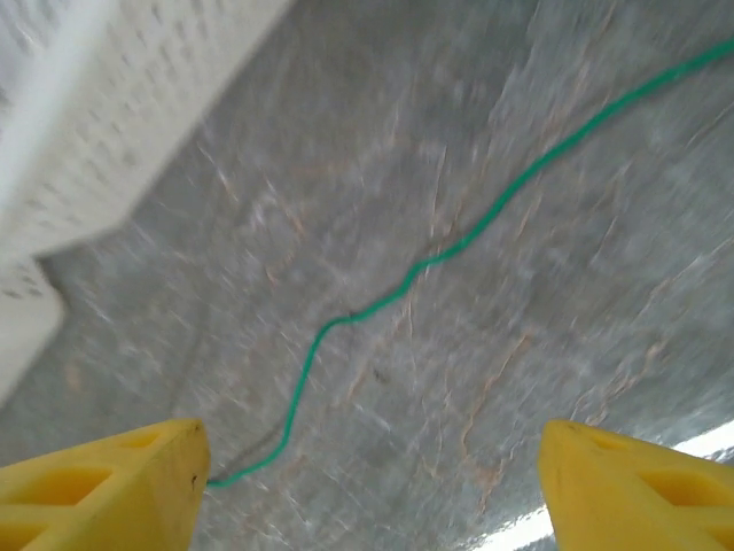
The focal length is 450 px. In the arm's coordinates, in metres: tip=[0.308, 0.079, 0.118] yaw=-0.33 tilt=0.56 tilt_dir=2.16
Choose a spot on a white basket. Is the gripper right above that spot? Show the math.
White basket: at (129, 74)
Spot straight below the gripper: (486, 328)
Error right in the picture: about -0.103 m
Error up in the picture: about 0.094 m
Picture right, in the arm's axes = (cos(yaw), sin(yaw)) = (cos(-0.33), sin(-0.33)) = (0.946, -0.324)
Picture up, in the arm's axes = (-sin(yaw), cos(yaw)) = (0.324, 0.946)
Move = error right * picture right + error up * picture up = -0.103 * (0.946, -0.324) + 0.094 * (0.324, 0.946) = (-0.067, 0.122) m
Target = tip + move = (0.308, 0.079) + (-0.067, 0.122) = (0.241, 0.201) m
Length of the move = sqrt((-0.067)^2 + 0.122^2) = 0.139 m
Lined up (within 0.02 m)? 0.139 >= 0.02, so no
